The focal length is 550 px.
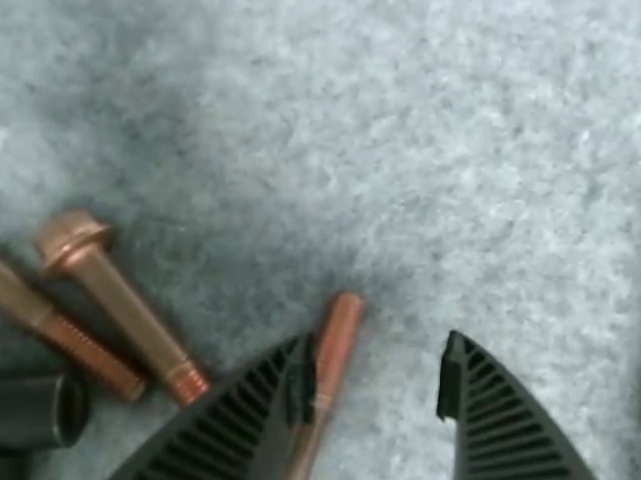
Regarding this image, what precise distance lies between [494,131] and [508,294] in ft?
0.159

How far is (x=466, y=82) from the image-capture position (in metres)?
0.163

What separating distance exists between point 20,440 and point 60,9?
113mm

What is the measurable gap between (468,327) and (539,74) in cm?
8.2

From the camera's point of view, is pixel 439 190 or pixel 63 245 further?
pixel 439 190

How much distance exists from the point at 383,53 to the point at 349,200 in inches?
1.86

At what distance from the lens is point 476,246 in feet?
0.493

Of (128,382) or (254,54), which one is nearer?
(128,382)

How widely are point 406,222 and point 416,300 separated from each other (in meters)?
0.022

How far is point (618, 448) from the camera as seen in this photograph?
5.47 inches

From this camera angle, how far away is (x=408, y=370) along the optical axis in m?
0.140

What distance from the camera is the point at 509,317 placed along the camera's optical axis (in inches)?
5.73

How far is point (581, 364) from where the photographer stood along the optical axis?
0.144 meters

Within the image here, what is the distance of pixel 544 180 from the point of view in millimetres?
157

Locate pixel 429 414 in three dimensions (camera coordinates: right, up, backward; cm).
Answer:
(2.8, -4.4, -13.8)

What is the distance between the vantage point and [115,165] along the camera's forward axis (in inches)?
5.88

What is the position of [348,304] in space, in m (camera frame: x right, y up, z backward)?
(0.007, -0.016, -0.138)

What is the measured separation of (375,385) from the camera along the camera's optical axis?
0.139 meters

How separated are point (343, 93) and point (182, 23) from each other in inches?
1.95

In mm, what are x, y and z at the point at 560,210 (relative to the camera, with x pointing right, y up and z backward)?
(69, 9, -155)
